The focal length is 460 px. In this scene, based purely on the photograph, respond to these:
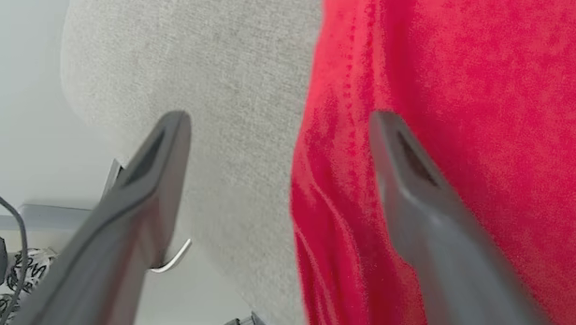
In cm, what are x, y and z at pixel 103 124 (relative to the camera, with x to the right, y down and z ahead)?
(-13.6, -2.8, 33.1)

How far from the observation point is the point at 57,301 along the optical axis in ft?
0.22

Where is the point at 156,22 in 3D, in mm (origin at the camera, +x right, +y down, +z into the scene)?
(-85, -90, 286)

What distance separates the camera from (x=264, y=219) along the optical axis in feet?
0.68

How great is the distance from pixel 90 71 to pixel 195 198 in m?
0.19

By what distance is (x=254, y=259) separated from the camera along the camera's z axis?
0.710ft

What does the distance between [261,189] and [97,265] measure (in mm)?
139

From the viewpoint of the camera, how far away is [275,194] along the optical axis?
201 mm

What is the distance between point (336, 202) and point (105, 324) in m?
0.08

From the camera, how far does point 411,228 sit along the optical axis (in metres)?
0.08

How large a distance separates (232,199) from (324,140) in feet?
0.32

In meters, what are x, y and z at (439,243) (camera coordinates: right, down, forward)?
(0.024, 0.012, 0.074)

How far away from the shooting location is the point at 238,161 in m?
0.22

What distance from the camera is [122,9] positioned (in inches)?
12.96

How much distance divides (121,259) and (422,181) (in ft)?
0.17

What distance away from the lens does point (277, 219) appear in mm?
201

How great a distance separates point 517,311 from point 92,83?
0.36 metres

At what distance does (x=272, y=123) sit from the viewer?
0.20 m
